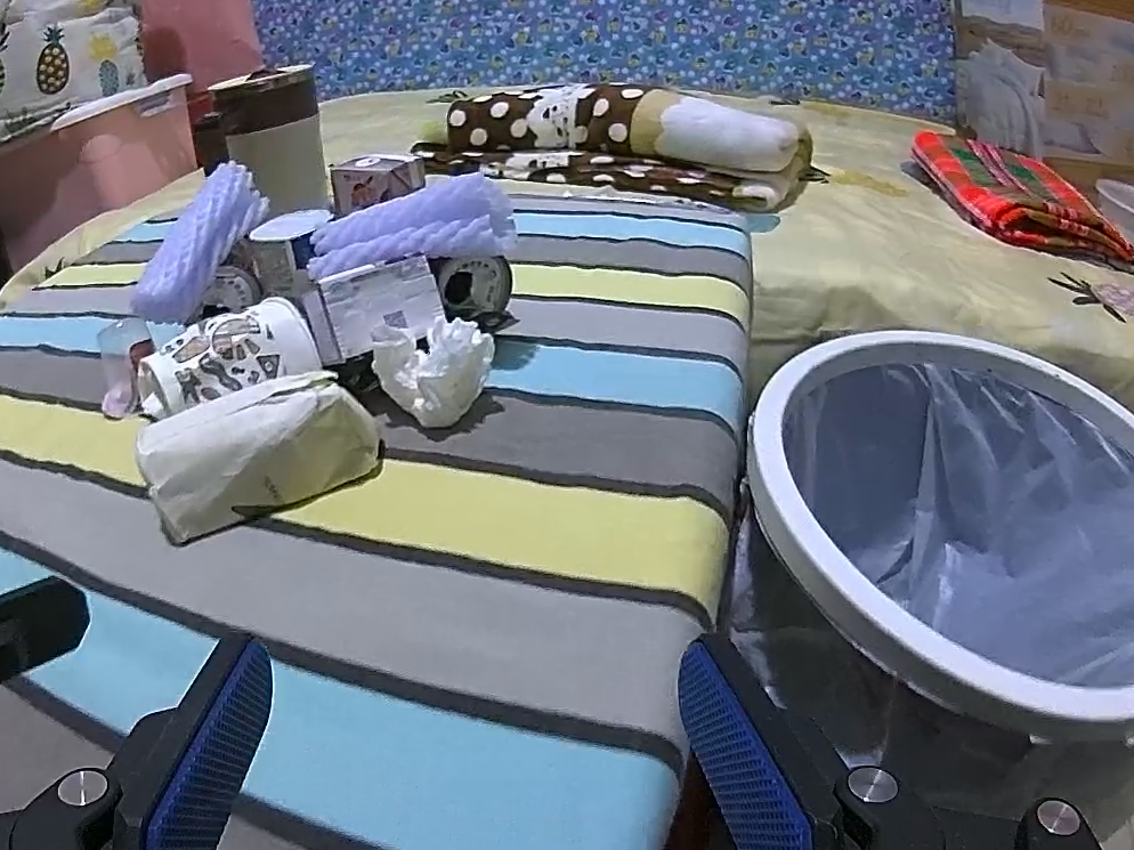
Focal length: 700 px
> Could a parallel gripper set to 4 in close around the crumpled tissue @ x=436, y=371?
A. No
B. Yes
B.
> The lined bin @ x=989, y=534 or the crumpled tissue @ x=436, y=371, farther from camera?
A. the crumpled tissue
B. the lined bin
B.
